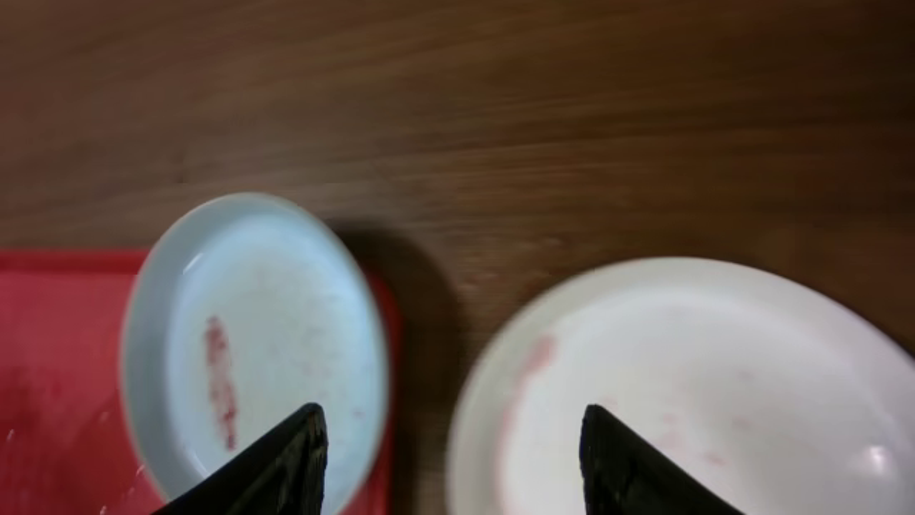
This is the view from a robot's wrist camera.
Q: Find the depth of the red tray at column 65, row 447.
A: 31.5 centimetres.
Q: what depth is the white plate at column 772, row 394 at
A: 18.6 centimetres.
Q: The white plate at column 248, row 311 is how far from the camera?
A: 27.1 centimetres.
